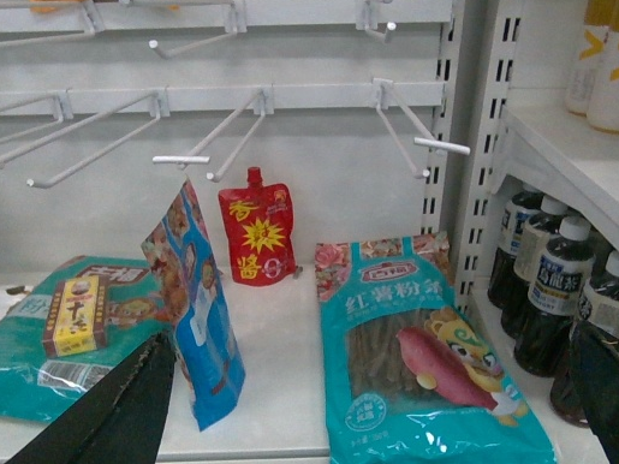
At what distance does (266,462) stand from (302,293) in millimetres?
268

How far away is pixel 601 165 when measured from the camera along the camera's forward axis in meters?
0.443

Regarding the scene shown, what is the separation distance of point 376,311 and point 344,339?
0.172ft

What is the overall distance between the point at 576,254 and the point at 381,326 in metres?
0.232

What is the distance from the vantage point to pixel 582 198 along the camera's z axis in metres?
0.426

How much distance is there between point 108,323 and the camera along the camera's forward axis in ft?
1.798

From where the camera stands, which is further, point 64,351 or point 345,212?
point 345,212

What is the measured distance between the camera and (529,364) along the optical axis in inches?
23.97

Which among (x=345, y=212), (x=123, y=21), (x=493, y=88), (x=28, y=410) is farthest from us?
(x=345, y=212)

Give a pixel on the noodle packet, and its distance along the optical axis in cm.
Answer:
(428, 354), 50.1 cm

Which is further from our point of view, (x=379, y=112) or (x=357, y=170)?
(x=357, y=170)

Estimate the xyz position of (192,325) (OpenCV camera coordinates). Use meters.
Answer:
(-0.102, 0.082, 0.426)

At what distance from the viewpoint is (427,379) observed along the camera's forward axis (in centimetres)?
47.2

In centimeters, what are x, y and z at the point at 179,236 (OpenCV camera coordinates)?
(-11.7, 0.4, 44.1)

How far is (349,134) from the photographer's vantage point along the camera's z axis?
0.660 m

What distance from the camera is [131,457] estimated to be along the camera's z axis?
8.0 cm

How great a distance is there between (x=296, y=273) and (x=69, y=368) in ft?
1.096

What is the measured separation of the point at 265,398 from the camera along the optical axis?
517 mm
